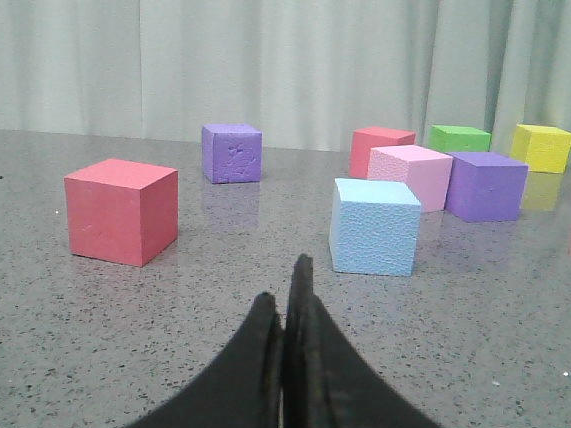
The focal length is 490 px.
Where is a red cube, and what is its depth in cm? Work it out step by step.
Position in the image: (121, 210)
Endpoints: (67, 213), (178, 213)
Span in pixels = 178 - 67 = 111 px
Actual span ~ 8.2 cm
Distance = focal length * actual span / span in pixels = 490 * 8.2 / 111 = 36.2 cm
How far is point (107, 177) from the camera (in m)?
0.360
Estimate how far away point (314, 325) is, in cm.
10.0
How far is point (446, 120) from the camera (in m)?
0.764
